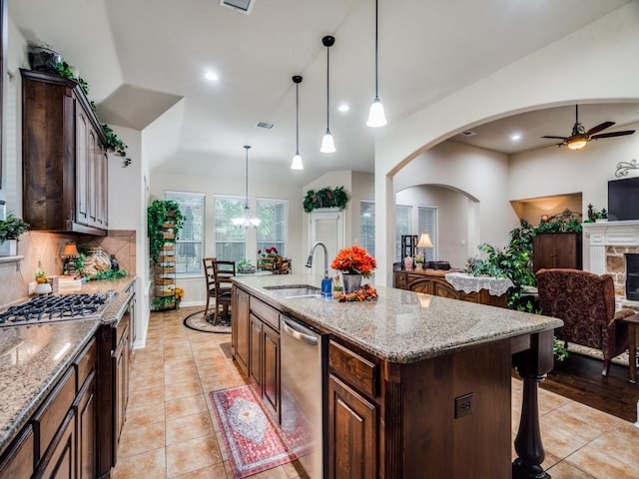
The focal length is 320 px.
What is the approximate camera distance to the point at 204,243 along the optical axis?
22.8 feet

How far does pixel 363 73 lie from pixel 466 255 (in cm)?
631

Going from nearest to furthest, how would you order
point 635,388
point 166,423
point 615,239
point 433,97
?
point 166,423, point 635,388, point 433,97, point 615,239

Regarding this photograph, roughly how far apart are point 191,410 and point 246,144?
4322 millimetres

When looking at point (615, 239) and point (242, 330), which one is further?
point (615, 239)

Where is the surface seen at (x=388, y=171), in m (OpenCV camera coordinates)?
(1.02, -1.00, 4.64)

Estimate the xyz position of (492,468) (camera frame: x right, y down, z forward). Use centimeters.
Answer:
(78, 103, 142)

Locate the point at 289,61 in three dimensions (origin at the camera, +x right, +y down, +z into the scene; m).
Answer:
(-0.29, -1.72, 3.05)

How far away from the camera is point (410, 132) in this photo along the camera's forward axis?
431 centimetres

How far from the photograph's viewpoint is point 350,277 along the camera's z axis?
7.14 feet

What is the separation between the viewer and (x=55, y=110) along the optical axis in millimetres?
2211

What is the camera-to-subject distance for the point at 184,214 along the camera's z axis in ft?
22.2

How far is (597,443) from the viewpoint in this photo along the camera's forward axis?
84.4 inches

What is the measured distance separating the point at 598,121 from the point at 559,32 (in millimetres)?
3774

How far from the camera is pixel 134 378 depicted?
313 centimetres

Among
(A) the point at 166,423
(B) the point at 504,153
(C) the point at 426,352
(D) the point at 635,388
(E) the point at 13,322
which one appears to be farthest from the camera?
(B) the point at 504,153

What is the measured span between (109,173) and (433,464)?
4.31m

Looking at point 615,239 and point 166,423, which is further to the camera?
point 615,239

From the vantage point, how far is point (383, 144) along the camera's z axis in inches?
188

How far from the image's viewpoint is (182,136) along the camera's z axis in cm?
513

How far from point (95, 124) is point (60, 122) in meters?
0.86

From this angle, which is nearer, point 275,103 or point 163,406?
point 163,406

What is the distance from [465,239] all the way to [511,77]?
5.98 metres
